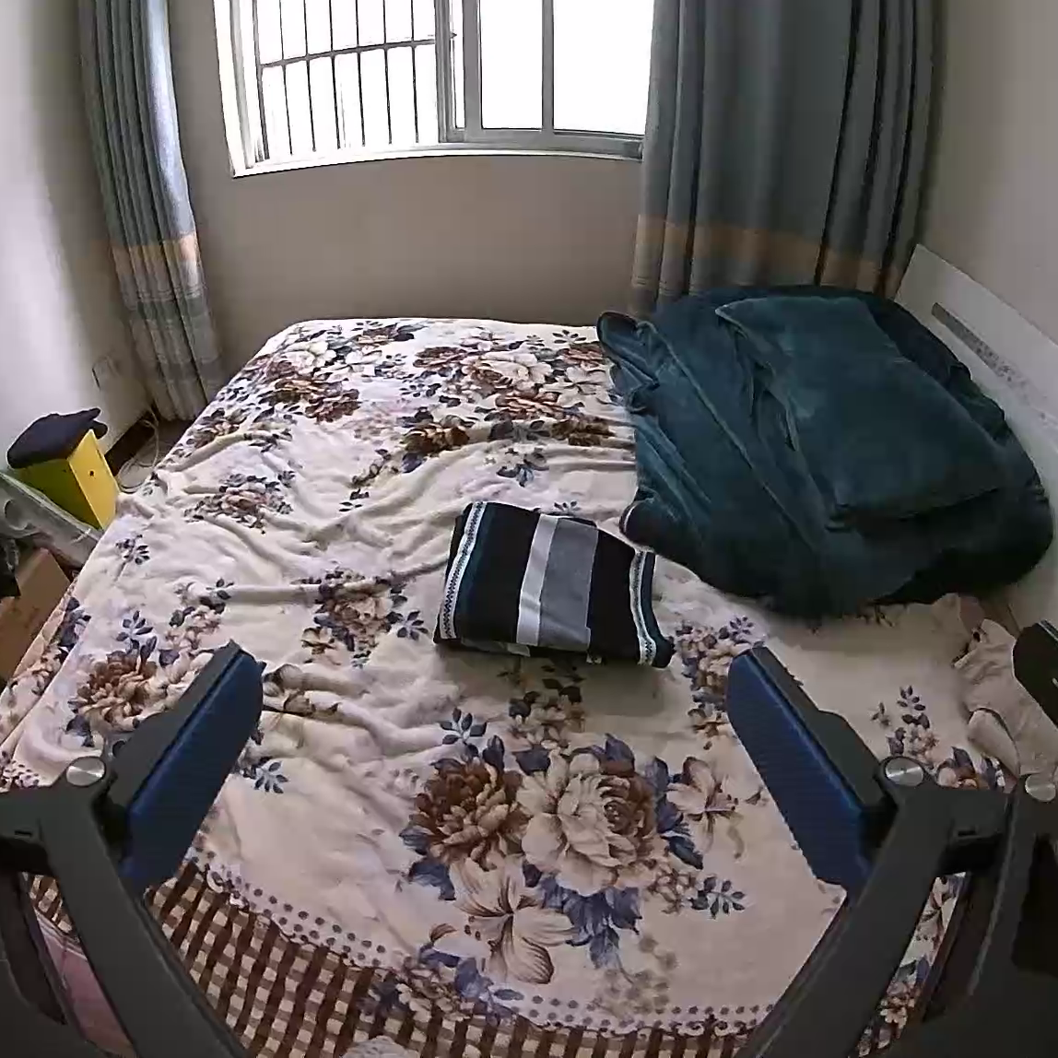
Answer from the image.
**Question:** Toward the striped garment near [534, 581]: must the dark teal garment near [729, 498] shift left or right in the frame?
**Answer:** left

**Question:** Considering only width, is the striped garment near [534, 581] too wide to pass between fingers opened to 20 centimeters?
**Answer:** Yes.

